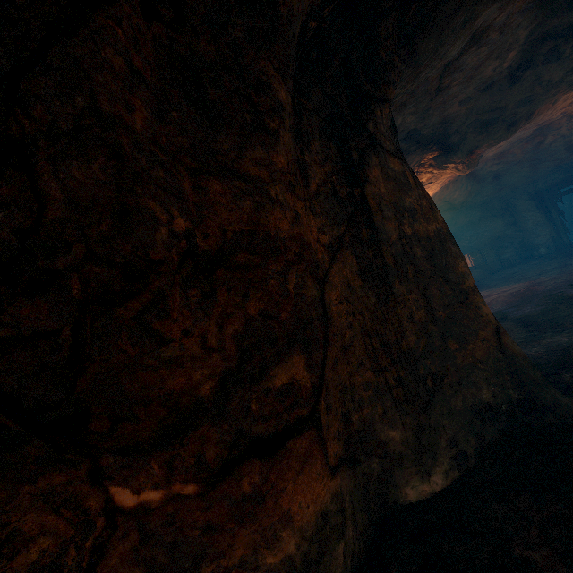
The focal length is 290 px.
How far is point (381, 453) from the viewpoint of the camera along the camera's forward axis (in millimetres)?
2510

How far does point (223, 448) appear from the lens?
4.45 feet

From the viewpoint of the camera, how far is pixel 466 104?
6.72 m

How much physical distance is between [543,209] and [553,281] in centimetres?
1538

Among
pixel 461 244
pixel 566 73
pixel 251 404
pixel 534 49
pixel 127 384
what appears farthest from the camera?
pixel 461 244

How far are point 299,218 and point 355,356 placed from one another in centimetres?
132

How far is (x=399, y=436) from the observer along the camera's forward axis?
8.43 feet

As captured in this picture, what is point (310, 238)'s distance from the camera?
82.4 inches

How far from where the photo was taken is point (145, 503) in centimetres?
130

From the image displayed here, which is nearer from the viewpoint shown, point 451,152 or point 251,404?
point 251,404

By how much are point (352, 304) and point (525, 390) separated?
2.25 metres

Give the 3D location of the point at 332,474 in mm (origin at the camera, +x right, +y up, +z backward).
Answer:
(321, -1311, -1993)

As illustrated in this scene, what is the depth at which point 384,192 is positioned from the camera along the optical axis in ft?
10.3

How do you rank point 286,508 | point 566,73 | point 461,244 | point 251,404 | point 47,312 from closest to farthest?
point 47,312 → point 251,404 → point 286,508 → point 566,73 → point 461,244

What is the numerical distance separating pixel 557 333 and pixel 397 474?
4.87 meters

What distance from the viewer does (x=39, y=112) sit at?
1.01 m

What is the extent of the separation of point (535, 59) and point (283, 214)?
779 cm

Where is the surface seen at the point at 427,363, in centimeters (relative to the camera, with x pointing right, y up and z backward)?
(147, -80, -298)

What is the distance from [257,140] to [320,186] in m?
0.88

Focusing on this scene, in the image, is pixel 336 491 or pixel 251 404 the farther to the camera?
pixel 336 491

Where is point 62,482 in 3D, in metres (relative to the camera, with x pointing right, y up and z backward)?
(-0.85, -0.74, -1.08)

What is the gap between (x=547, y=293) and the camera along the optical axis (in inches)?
312

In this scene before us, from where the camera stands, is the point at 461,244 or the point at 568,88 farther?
the point at 461,244
